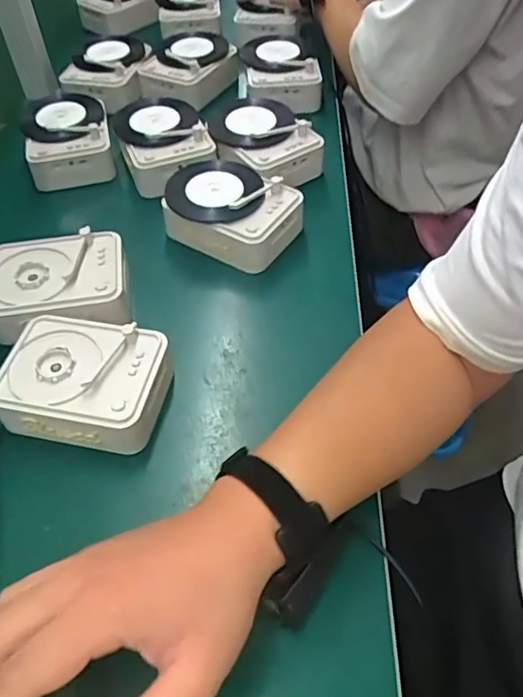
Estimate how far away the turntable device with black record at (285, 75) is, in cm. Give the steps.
Endpoints: (244, 75), (322, 75)
Physical size ≈ 10.5 cm
Size in the image = 322 - 244 = 78 px
Focal length ≈ 580 px
Depth = focal length × physical size / size in the image = 580 × 10.5 / 78 = 78.1 cm
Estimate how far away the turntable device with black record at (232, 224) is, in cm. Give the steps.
Endpoints: (168, 180), (297, 236)
Physical size ≈ 15.0 cm
Size in the image = √((297 - 168)² + (236 - 180)²) = 141 px
Depth = focal length × physical size / size in the image = 580 × 15.0 / 141 = 61.7 cm
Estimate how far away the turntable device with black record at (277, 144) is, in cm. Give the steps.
Endpoints: (212, 117), (323, 170)
Physical size ≈ 14.5 cm
Size in the image = √((323 - 212)² + (170 - 117)²) = 123 px
Depth = focal length × physical size / size in the image = 580 × 14.5 / 123 = 68.4 cm
